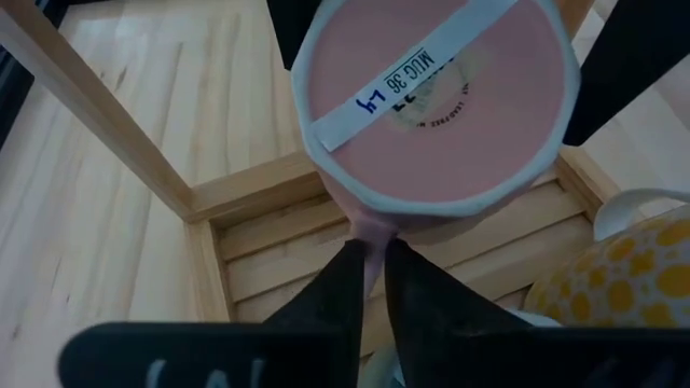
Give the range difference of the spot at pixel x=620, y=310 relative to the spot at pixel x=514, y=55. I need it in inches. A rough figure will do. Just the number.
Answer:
1
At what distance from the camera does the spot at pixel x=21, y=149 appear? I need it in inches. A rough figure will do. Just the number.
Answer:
11
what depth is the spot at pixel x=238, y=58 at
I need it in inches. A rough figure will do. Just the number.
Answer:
12
